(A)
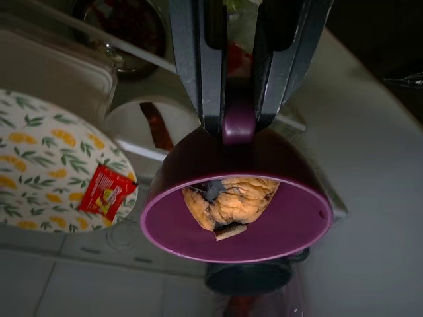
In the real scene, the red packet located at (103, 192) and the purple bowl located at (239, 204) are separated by 157 millimeters, point to point.
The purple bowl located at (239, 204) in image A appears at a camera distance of 133 millimeters.
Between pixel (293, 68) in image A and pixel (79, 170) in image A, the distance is 202 millimeters.
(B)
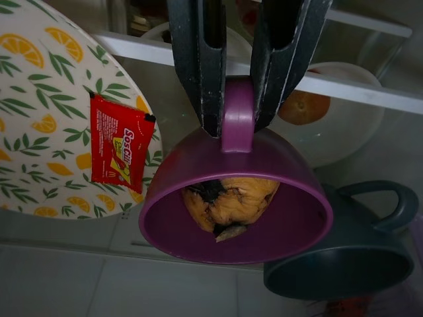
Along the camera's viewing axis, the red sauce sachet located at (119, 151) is 186 millimeters out.
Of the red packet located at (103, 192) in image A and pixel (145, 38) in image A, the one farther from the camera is pixel (145, 38) in image A.
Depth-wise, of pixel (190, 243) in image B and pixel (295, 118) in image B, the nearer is pixel (190, 243) in image B.
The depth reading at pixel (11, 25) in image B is 126 millimeters.
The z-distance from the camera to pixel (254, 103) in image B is 86 millimeters.
